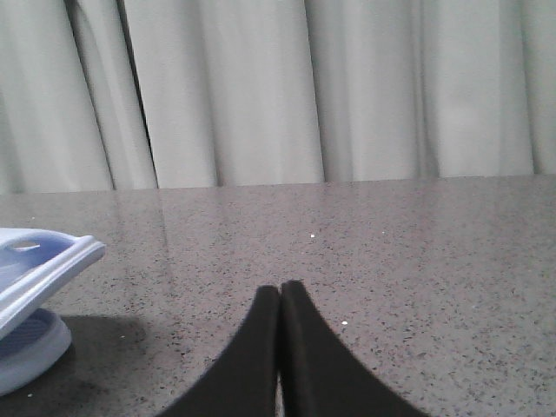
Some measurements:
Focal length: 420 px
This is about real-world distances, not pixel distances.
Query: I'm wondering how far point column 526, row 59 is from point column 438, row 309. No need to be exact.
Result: approximately 420 mm
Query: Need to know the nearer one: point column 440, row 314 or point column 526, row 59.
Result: point column 440, row 314
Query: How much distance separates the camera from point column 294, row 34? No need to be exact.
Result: approximately 574 mm
